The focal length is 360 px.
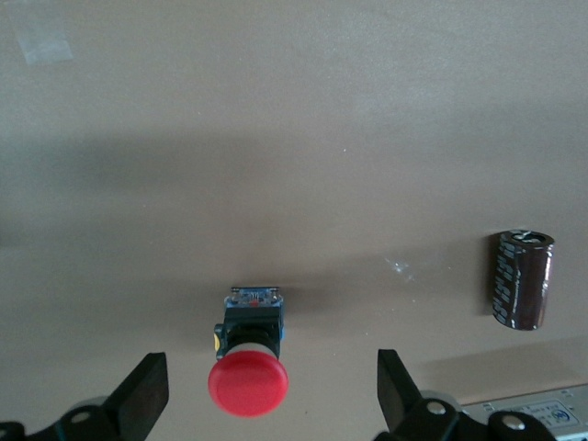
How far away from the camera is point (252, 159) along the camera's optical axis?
8.30 inches

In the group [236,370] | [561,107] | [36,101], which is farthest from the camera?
[561,107]

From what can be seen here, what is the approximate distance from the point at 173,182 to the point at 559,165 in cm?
24.3

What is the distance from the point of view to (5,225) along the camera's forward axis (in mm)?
211

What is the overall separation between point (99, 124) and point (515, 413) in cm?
22.6

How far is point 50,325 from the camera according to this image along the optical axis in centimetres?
23.3

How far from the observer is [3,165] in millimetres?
201

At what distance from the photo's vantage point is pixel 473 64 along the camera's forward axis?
0.670ft

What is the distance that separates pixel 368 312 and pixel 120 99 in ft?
0.67

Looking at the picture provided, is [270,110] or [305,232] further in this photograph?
[305,232]

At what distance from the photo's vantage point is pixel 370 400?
274 millimetres

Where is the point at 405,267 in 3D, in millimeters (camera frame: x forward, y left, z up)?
(241, -74, -29)

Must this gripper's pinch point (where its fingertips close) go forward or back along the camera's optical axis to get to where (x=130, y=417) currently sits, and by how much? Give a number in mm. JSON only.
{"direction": "back", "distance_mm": 47}

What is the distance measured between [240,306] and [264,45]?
149 mm

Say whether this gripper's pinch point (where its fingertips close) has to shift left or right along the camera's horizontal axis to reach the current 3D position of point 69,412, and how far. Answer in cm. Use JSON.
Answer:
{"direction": "left", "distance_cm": 5.6}

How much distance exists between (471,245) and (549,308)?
3.41 inches

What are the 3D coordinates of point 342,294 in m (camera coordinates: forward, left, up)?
(0.244, -0.031, -0.048)

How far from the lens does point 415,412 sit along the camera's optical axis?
0.10 metres

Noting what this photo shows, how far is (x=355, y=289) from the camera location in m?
0.24

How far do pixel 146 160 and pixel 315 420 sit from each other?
22.7 cm

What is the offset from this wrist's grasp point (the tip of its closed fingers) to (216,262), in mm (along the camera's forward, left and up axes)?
(65, 41, 38)

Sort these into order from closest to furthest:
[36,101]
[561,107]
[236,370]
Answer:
[236,370] → [36,101] → [561,107]

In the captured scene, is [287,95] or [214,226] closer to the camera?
[287,95]

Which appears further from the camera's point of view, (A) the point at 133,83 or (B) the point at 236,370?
(A) the point at 133,83

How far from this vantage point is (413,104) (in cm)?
20.8

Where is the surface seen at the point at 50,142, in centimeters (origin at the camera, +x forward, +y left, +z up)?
(19.9, 13.9, 4.6)

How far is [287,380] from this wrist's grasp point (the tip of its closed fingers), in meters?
0.02
